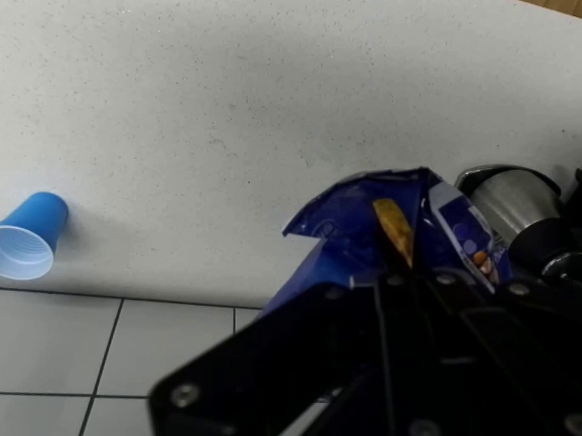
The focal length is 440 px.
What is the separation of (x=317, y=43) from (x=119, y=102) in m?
0.29

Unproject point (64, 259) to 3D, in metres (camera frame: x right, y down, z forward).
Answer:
(-0.373, 0.069, 0.755)

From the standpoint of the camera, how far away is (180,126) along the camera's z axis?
0.66 metres

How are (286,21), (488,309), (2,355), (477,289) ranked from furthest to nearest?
1. (2,355)
2. (286,21)
3. (477,289)
4. (488,309)

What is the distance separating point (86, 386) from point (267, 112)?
476mm

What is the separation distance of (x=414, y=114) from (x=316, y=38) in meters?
0.19

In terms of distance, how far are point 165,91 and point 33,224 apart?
0.822 feet

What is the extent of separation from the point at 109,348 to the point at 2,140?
13.64 inches

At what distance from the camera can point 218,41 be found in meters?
0.60

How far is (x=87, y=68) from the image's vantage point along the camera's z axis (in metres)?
0.60

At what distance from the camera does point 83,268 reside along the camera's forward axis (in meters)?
0.77

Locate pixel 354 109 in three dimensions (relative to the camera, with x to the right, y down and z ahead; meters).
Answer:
(0.095, -0.163, 0.662)

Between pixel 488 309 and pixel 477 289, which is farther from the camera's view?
pixel 477 289

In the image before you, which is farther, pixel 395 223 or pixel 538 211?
pixel 538 211

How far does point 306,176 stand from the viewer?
709mm

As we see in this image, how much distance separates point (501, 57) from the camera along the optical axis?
2.081 feet

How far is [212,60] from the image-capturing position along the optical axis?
611 millimetres

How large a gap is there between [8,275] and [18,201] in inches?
5.03

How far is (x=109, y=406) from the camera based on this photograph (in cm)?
64.3

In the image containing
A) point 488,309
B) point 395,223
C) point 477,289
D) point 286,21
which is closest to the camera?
point 488,309

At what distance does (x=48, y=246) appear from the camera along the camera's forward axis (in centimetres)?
59.7

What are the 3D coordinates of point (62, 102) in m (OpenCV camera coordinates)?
(-0.312, -0.159, 0.626)

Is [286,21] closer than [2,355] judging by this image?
Yes
